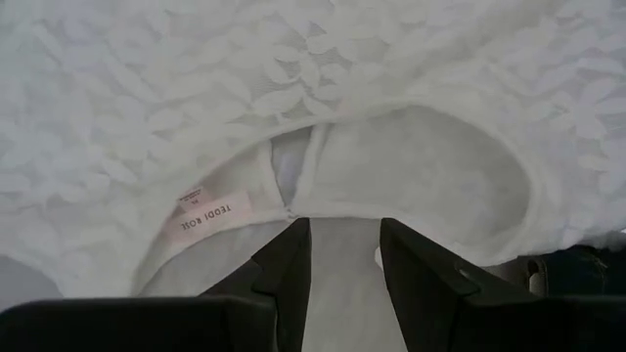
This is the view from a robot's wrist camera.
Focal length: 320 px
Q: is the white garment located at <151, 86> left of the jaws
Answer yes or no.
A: Yes.
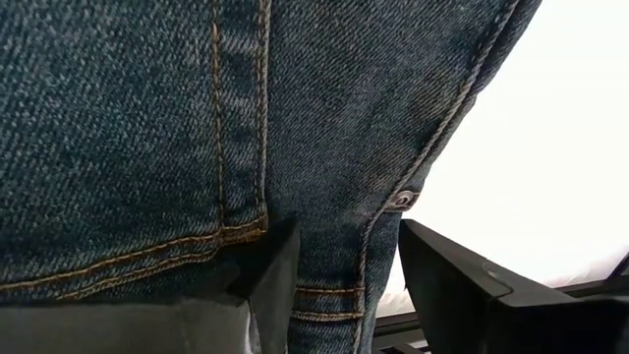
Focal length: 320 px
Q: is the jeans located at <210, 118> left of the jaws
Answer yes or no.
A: Yes.
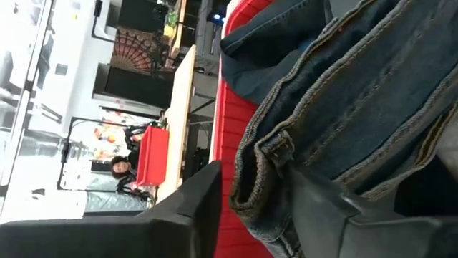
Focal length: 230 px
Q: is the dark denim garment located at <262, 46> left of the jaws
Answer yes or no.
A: No.
